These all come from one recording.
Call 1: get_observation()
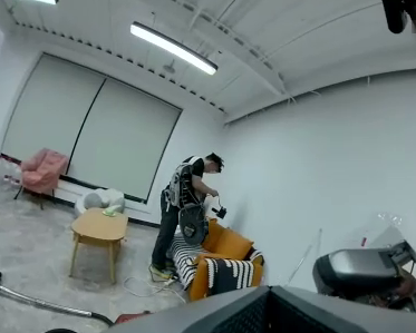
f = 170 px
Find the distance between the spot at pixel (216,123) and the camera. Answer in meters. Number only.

4.05

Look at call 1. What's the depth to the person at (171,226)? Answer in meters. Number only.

1.87

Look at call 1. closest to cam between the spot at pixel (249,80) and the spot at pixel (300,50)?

spot at pixel (300,50)

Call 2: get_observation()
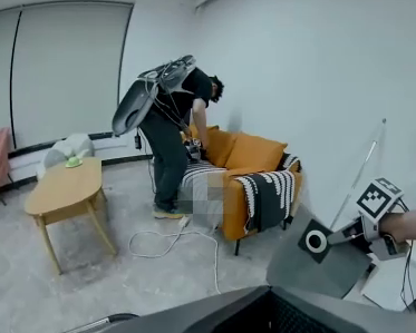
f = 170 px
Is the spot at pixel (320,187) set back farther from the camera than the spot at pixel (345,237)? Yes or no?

Yes.

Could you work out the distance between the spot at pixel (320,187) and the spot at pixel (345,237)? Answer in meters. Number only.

1.04

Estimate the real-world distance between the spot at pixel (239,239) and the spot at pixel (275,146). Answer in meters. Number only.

0.75

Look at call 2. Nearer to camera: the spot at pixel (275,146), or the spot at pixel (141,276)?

spot at pixel (141,276)

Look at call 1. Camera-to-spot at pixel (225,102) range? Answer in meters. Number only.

3.63

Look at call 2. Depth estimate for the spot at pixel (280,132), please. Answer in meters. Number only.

1.44

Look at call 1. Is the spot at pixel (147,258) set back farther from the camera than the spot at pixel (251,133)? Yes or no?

No.

